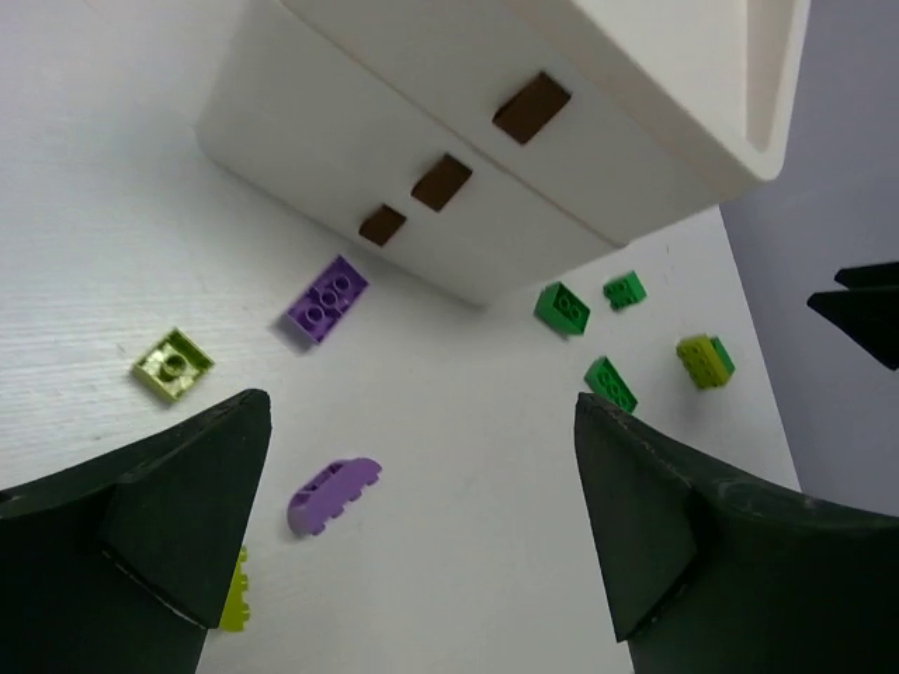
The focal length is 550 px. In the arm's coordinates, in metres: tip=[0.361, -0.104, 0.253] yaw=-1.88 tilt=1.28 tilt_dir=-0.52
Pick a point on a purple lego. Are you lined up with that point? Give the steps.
Purple lego: pixel (319, 501)
Going straight down, the gripper lands at: (207, 472)
Gap right in the picture ~ 0.062 m
Gap up in the picture ~ -0.016 m
Picture right, in the arm's axes = (cos(yaw), sin(yaw)) = (cos(-1.88), sin(-1.88)) = (-0.304, -0.953)
Picture up, in the arm's axes = (-sin(yaw), cos(yaw)) = (0.953, -0.304)
Move = gap right * picture right + gap up * picture up = 0.062 * (-0.304, -0.953) + (-0.016) * (0.953, -0.304) = (-0.034, -0.054) m
Target = tip + move = (0.361, -0.104) + (-0.034, -0.054) = (0.327, -0.158) m
Length of the move = sqrt((-0.034)**2 + (-0.054)**2) = 0.064 m
Lined up (within 0.02 m)? 0.064 >= 0.02, so no
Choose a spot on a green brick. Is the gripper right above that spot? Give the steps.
Green brick: pixel (559, 309)
Going straight down, the gripper lands at: (207, 472)
Gap right in the picture ~ 0.288 m
Gap up in the picture ~ 0.167 m
Picture right, in the arm's axes = (cos(yaw), sin(yaw)) = (cos(-1.88), sin(-1.88)) = (-0.304, -0.953)
Picture up, in the arm's axes = (-sin(yaw), cos(yaw)) = (0.953, -0.304)
Move = gap right * picture right + gap up * picture up = 0.288 * (-0.304, -0.953) + 0.167 * (0.953, -0.304) = (0.072, -0.325) m
Target = tip + move = (0.361, -0.104) + (0.072, -0.325) = (0.433, -0.429) m
Length of the move = sqrt(0.072**2 + (-0.325)**2) = 0.333 m
Lined up (within 0.02 m)? 0.333 >= 0.02, so no
